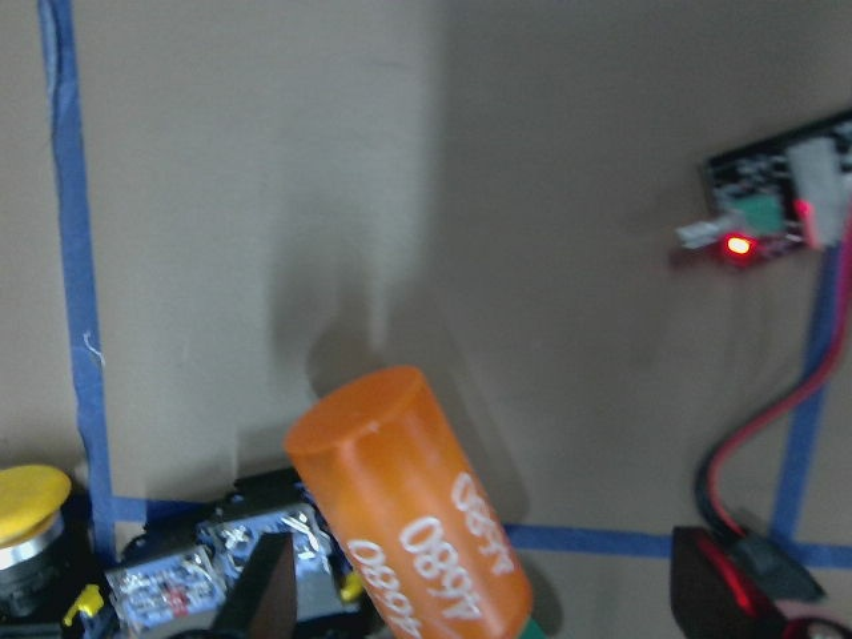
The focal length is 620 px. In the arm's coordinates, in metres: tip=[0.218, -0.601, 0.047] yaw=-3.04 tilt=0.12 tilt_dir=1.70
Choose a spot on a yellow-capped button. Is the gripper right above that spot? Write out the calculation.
Yellow-capped button: at (33, 491)
Where the gripper would land: (473, 513)
Gap right in the picture ≈ -0.140 m
Gap up in the picture ≈ -0.004 m
Picture right, in the arm's axes = (cos(yaw), sin(yaw)) = (cos(-3.04), sin(-3.04)) = (-0.995, -0.101)
Picture up, in the arm's axes = (-sin(yaw), cos(yaw)) = (0.101, -0.995)
Move = gap right × picture right + gap up × picture up = -0.140 × (-0.995, -0.101) + (-0.004) × (0.101, -0.995) = (0.139, 0.018) m
New position = tip + move = (0.218, -0.601) + (0.139, 0.018) = (0.357, -0.583) m
Length of the move = √(0.139² + 0.018²) = 0.140 m
Lined up (within 0.02 m)? 0.140 ≥ 0.02, so no
